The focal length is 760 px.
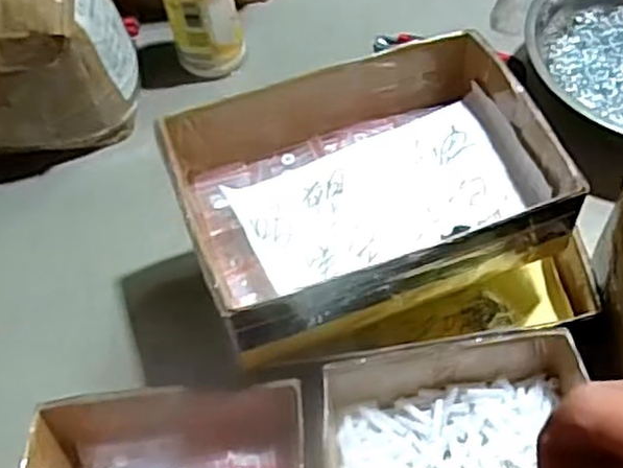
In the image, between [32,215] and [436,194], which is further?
[32,215]

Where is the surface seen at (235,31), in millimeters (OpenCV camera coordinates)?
(-70, -193, 747)

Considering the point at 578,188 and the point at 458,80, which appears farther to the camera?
the point at 458,80

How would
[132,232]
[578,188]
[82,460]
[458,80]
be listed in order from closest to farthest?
[578,188] < [82,460] < [458,80] < [132,232]

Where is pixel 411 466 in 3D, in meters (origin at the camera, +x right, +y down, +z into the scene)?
(0.069, 0.159, 0.517)

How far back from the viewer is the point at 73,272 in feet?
2.154

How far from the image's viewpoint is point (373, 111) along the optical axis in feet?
1.968

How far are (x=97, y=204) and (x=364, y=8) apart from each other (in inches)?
13.52

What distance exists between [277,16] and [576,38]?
314 millimetres

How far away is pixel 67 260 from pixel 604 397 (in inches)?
19.84

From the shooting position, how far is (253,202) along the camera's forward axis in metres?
0.550

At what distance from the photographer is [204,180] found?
0.594m

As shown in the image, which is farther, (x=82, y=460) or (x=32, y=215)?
(x=32, y=215)

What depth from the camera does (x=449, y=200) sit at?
1.814 feet

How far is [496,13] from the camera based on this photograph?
791 mm

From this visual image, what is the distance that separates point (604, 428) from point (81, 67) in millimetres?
538

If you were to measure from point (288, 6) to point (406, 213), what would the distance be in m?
0.379

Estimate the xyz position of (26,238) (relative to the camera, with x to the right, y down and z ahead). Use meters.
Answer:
(-0.236, 0.004, 0.679)

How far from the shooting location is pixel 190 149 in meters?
0.578

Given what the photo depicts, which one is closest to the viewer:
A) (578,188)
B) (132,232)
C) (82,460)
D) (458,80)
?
(578,188)

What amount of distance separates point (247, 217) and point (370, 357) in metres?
0.129

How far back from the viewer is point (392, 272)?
472 millimetres

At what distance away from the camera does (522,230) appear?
0.495 meters
